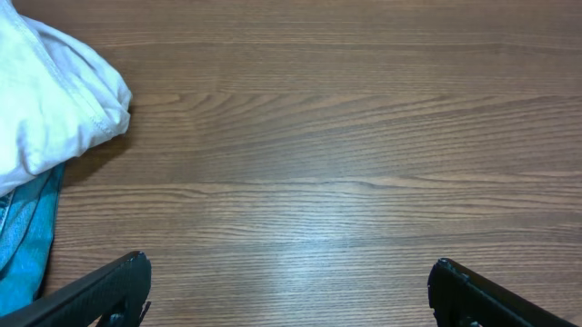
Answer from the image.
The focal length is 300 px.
depth of the point at column 265, row 213 (centimetres) ... 33
the point at column 41, row 261 vs the point at column 117, row 154 closest ... point at column 41, row 261
lens-to-point at column 193, row 235 distance (centimetres) ... 31
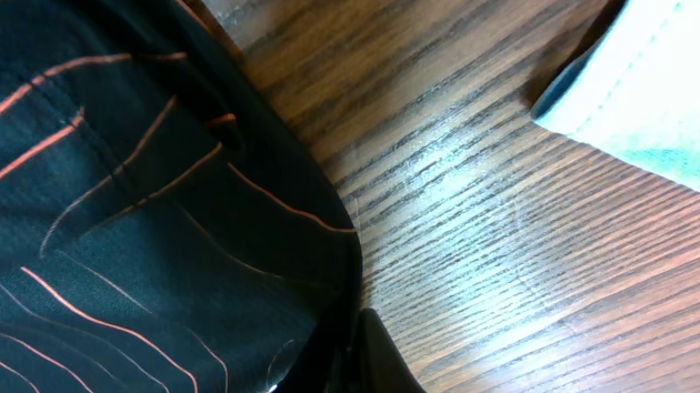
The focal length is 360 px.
depth of the point at column 292, row 276 (centimetres) ... 9
the point at column 499, row 314 vs the point at column 68, row 126 closest ... point at column 68, row 126
lens-to-point at column 30, row 76 distance (centimetres) ... 6
